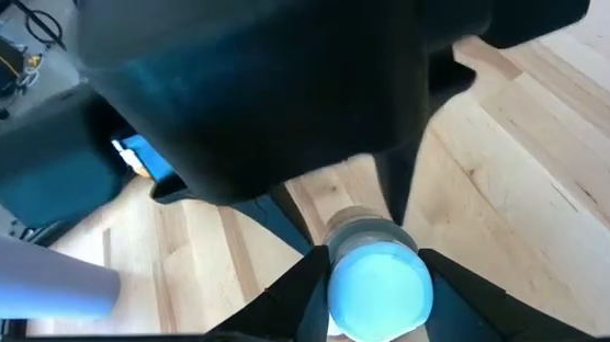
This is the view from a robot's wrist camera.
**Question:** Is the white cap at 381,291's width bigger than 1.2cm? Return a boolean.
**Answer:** True

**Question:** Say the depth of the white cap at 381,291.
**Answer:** 8.9cm

